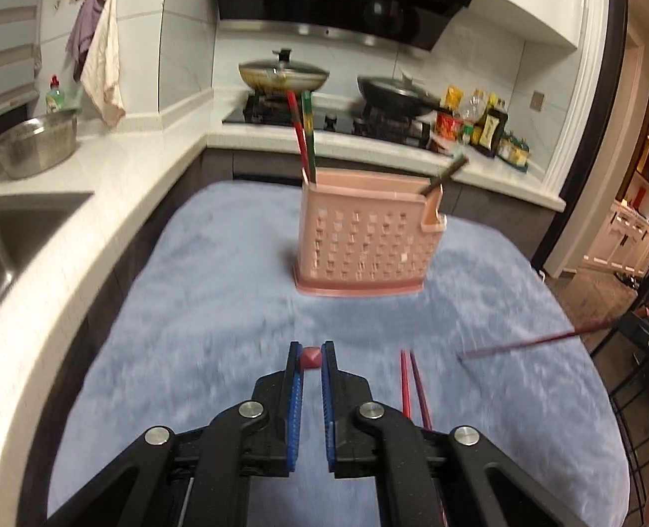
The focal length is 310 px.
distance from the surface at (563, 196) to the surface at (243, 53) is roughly 147.5 centimeters
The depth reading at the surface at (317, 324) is 35.3 centimeters.
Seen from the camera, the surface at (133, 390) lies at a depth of 23.8 centimeters.
